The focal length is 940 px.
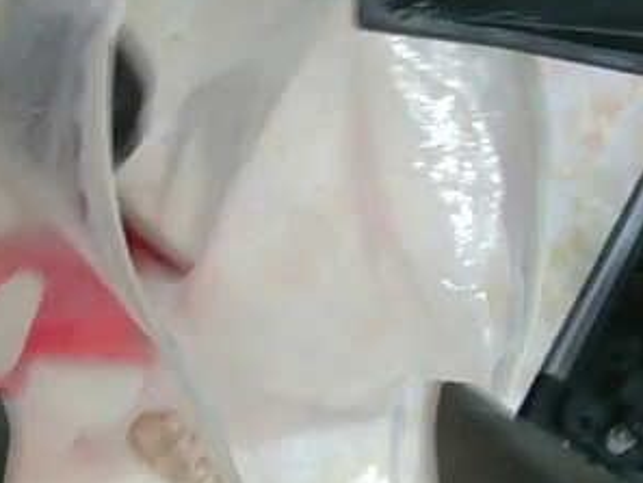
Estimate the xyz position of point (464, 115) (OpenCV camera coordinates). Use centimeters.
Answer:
(3.0, -2.6, 20.3)

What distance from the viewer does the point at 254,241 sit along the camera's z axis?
0.21m

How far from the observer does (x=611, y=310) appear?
20.00 inches

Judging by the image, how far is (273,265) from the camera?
0.21 m

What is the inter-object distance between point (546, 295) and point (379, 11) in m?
0.34

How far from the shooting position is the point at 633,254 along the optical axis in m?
0.53

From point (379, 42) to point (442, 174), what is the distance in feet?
0.10

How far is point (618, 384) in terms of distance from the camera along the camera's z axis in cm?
49.9

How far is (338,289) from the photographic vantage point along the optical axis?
8.39 inches

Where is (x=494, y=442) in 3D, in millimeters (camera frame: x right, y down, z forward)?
(21, 25, 118)

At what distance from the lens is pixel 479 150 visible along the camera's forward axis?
0.20 meters

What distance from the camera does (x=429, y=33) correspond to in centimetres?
18.8

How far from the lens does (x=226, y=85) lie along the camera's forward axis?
0.20 metres

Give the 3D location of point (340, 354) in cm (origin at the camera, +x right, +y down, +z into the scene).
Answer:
(0.4, 2.6, 21.5)
